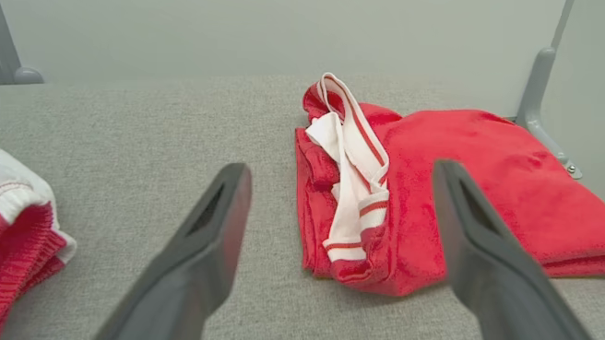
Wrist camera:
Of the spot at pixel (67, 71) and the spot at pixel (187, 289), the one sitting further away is the spot at pixel (67, 71).
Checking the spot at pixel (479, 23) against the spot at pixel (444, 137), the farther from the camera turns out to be the spot at pixel (479, 23).
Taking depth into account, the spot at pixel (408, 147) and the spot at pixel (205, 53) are 21.8 in apart.
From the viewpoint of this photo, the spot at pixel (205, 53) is 30.3 in away.
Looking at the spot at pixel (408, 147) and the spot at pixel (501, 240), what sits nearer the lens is the spot at pixel (501, 240).
